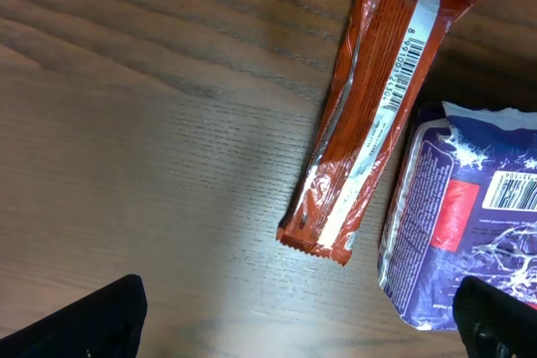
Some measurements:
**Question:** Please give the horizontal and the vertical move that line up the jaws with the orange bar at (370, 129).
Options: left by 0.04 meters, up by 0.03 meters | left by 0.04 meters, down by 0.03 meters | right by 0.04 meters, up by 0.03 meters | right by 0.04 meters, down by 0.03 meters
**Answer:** right by 0.04 meters, up by 0.03 meters

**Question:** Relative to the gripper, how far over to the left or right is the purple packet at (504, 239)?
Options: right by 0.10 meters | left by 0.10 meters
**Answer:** right by 0.10 meters

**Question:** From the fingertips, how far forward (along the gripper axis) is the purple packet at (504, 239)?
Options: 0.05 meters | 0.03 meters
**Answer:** 0.05 meters

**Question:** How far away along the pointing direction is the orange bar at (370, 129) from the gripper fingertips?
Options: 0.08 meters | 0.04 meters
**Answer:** 0.08 meters

